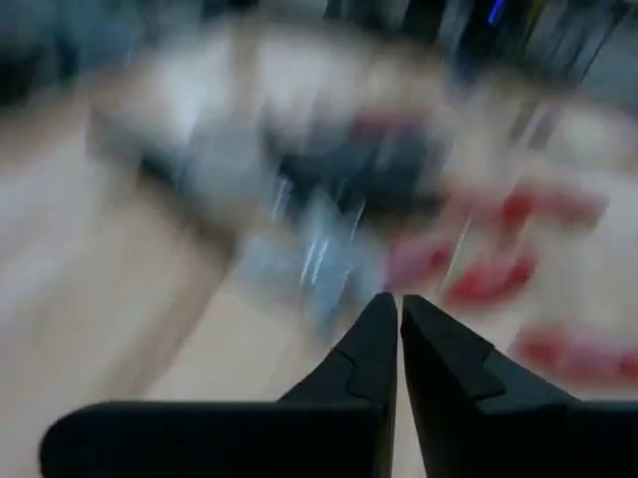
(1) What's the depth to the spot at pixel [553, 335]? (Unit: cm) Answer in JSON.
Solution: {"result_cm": 25.5}
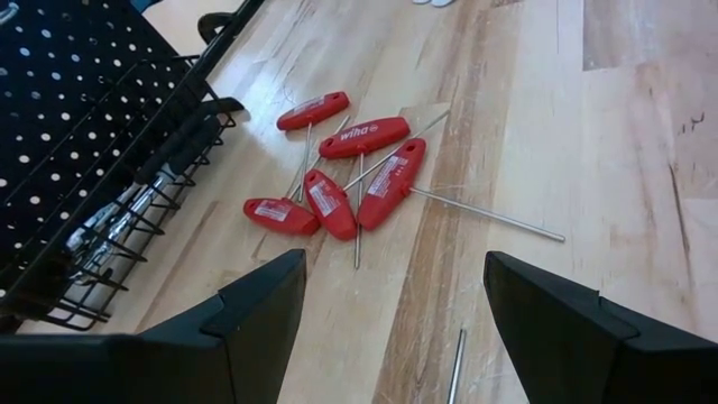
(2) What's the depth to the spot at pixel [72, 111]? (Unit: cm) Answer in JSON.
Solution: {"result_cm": 33.9}
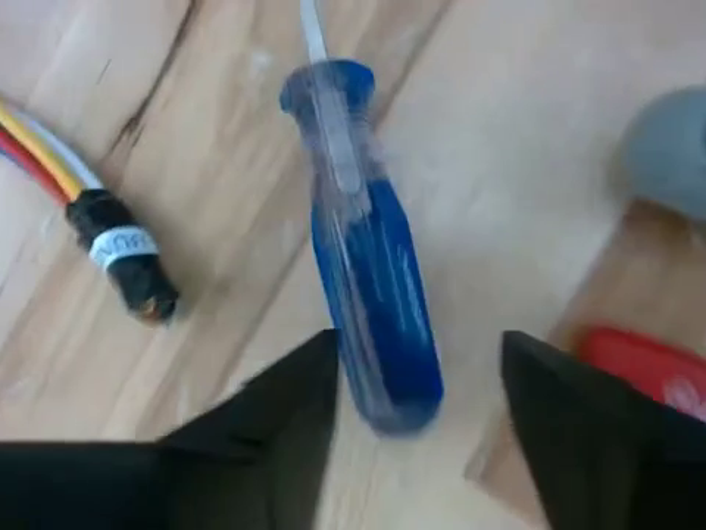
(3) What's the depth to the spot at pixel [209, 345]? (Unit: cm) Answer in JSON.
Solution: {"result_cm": 14.3}
